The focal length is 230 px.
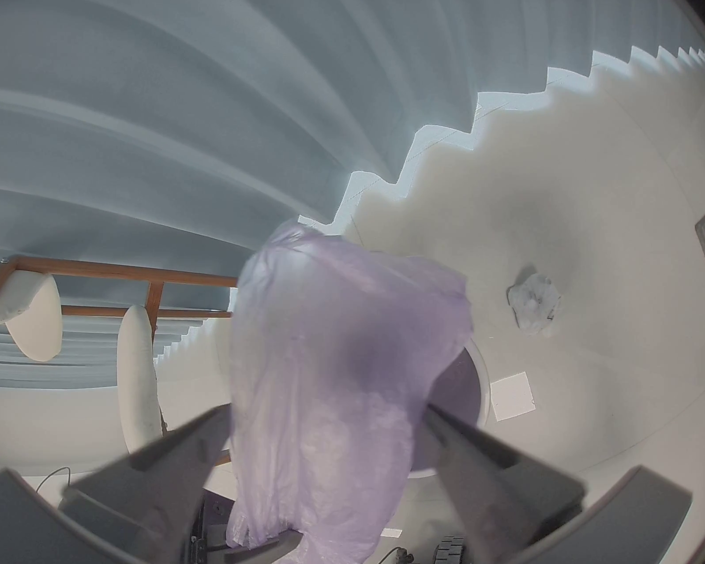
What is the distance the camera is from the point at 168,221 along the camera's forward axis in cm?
37.1

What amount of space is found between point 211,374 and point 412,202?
1032 mm

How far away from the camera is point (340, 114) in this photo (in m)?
0.34

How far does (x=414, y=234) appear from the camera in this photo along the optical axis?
520 mm

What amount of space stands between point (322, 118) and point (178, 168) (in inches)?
11.56

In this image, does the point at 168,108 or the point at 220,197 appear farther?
the point at 220,197

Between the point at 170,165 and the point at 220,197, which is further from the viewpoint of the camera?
the point at 220,197

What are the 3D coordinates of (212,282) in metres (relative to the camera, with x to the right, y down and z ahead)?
(-0.341, -0.002, 0.498)

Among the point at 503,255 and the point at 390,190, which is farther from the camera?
the point at 390,190

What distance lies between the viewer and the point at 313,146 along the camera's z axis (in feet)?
1.49

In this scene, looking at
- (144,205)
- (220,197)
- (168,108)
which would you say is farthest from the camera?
(220,197)

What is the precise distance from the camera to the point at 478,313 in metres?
0.43

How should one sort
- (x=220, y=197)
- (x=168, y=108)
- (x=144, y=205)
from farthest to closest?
(x=220, y=197), (x=144, y=205), (x=168, y=108)

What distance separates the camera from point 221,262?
52.3 centimetres

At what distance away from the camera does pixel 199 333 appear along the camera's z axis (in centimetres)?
94.4

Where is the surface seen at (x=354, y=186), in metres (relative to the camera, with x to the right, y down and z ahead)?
(0.009, -0.255, 0.588)

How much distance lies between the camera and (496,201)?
0.43m

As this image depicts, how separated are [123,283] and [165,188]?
0.32 meters

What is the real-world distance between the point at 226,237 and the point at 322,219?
247 millimetres

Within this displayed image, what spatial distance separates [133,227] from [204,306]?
0.41 metres

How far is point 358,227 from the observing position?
58.6 cm

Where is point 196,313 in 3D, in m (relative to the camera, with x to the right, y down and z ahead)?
(-0.386, 0.076, 0.485)

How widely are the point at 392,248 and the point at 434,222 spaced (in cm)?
11.3
